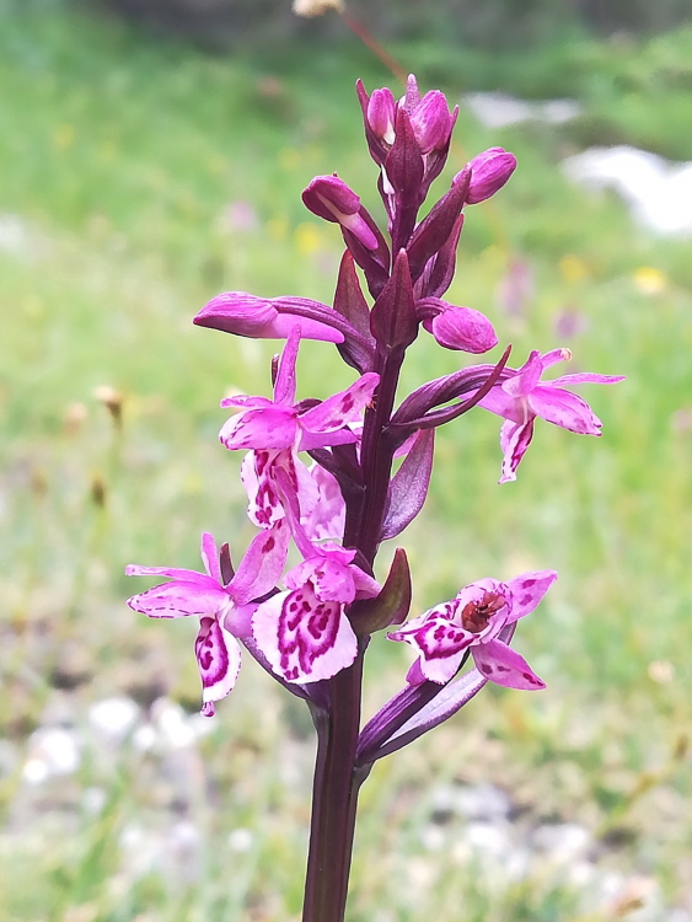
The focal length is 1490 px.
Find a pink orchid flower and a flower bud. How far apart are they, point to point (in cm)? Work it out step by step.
Pink orchid flower: at (311, 607), depth ≈ 16.5 cm
Flower bud: at (456, 326), depth ≈ 16.6 cm
Gap across the image ≈ 3.5 cm
Depth gap = 16.6 − 16.5 = 0.1 cm
Distance = √(gap across the image² + depth gap²) = √(3.5² + 0.1²) = 3.5 cm
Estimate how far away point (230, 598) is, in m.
0.174
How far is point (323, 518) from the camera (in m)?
0.186
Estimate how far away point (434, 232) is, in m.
0.172
